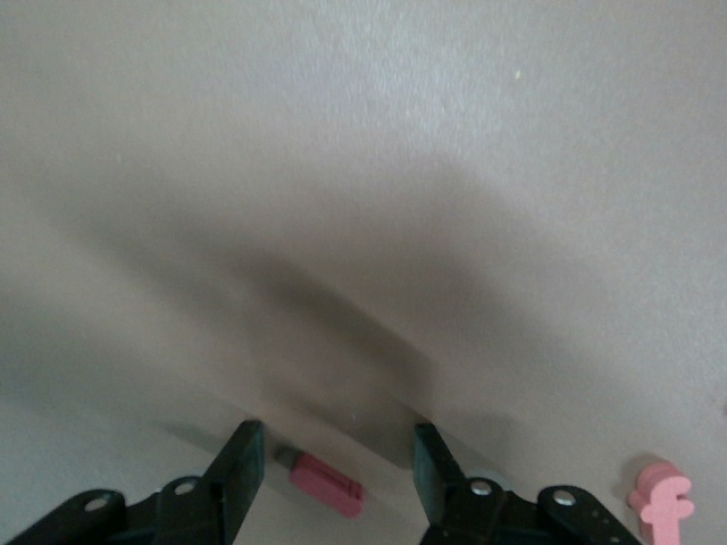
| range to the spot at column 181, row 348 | 0.14 meters |
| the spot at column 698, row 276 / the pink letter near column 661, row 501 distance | 0.07 meters |
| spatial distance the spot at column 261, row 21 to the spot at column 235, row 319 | 0.09 meters |
